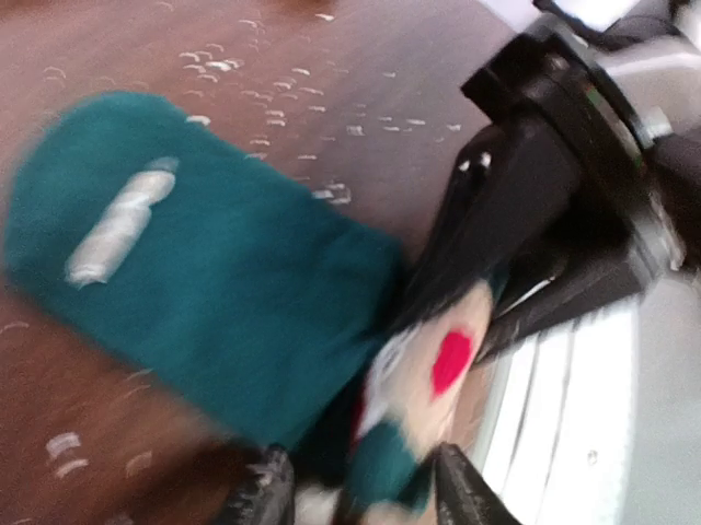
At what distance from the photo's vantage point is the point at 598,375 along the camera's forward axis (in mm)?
192

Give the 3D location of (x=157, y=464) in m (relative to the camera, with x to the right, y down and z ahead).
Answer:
(-0.060, 0.057, 0.088)

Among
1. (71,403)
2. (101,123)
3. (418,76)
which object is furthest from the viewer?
(418,76)

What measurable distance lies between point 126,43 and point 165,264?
133mm

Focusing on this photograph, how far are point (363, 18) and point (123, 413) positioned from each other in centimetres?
29.5

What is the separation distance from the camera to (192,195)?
11.6cm

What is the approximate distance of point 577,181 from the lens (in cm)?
8.8

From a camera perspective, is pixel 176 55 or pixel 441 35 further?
pixel 441 35

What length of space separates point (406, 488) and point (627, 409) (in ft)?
0.677

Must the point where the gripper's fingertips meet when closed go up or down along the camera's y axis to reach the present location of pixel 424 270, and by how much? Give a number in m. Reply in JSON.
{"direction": "up", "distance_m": 0.053}

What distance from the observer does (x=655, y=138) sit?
8.5 cm

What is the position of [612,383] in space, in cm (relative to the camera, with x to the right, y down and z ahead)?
(16.6, 7.2, 19.6)

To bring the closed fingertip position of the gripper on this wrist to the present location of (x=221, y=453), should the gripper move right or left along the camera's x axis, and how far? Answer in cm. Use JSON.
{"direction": "left", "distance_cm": 4.3}

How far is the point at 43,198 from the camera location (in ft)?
0.290

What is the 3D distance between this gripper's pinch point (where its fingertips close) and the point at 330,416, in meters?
0.026

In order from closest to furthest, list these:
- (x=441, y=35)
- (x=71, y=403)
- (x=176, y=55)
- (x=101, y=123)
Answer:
1. (x=71, y=403)
2. (x=101, y=123)
3. (x=176, y=55)
4. (x=441, y=35)

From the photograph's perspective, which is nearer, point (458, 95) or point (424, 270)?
point (424, 270)

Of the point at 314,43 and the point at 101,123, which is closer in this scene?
the point at 101,123

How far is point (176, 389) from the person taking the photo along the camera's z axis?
0.099m

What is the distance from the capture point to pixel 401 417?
3.47 inches

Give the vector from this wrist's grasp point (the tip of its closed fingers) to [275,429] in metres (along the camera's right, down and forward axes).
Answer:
(-0.028, -0.003, 0.014)

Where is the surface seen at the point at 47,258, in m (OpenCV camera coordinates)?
(-0.098, -0.005, 0.087)

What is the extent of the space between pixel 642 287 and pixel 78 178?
0.186 m

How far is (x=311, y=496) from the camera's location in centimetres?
10.4

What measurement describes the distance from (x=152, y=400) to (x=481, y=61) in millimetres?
370

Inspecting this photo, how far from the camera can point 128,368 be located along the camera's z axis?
0.312 feet

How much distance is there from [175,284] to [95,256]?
0.029m
